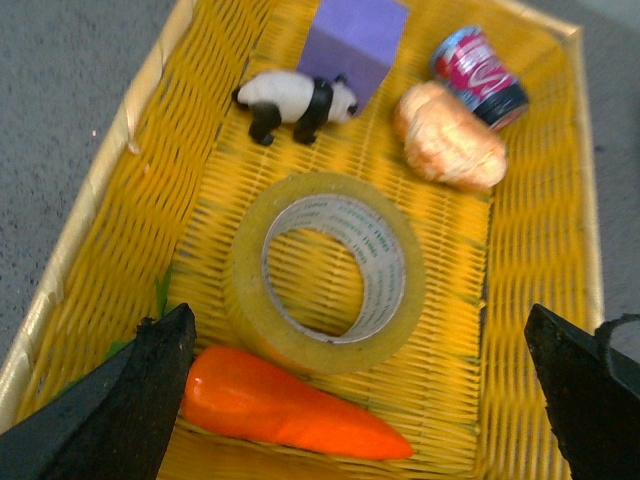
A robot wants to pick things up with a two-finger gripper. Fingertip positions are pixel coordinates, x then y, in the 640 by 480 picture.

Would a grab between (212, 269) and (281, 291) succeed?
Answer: Yes

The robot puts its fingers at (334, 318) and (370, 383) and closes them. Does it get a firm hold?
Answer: Yes

